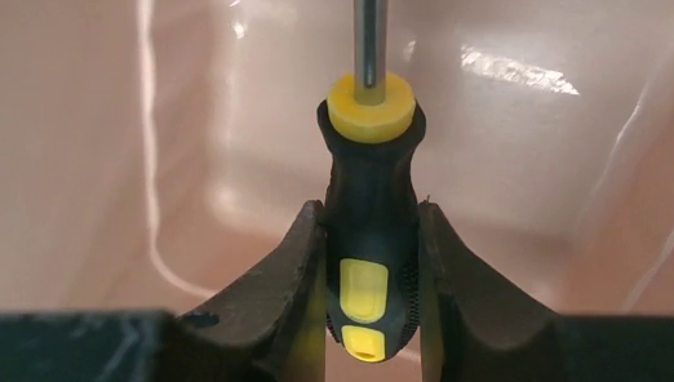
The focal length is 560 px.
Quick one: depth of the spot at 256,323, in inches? 3.0
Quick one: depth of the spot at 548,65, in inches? 7.8
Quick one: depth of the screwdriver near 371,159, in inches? 4.5
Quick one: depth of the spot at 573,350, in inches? 1.4
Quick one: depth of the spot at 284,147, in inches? 9.9
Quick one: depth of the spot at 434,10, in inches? 7.8
